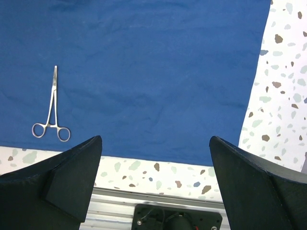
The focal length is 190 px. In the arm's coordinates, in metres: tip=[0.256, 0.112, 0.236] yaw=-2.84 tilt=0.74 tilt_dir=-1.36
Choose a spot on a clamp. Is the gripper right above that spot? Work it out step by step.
Clamp: pixel (54, 86)
Spot straight below the gripper: (147, 111)
Offset right in the image ~ -0.171 m
Offset up in the image ~ 0.048 m
Image right, in the arm's axes = (cos(yaw), sin(yaw)) = (cos(-2.84), sin(-2.84)) = (-0.955, -0.297)
Image up, in the arm's axes = (-sin(yaw), cos(yaw)) = (0.297, -0.955)
Move = offset right * image right + offset up * image up = -0.171 * (-0.955, -0.297) + 0.048 * (0.297, -0.955) = (0.178, 0.005) m
Target = tip + move = (0.256, 0.112) + (0.178, 0.005) = (0.434, 0.117) m
Length of the move = sqrt(0.178**2 + 0.005**2) = 0.178 m
Lined up (within 0.02 m)? 0.178 >= 0.02, so no
